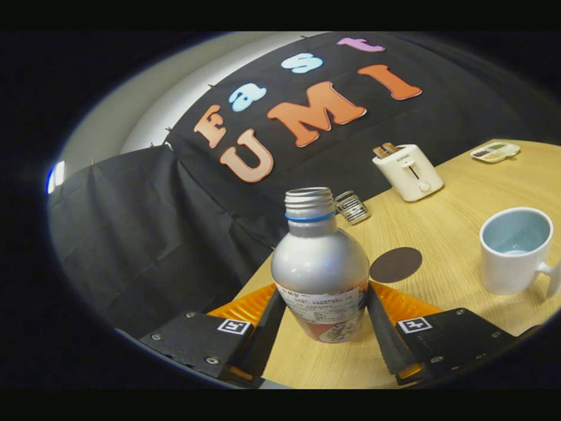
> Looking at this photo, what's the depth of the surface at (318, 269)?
9.3 cm
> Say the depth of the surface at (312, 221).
9.9 cm
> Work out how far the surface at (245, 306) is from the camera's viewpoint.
10.0 cm
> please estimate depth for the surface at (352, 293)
9.4 cm
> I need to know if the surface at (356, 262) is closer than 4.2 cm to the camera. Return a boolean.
false
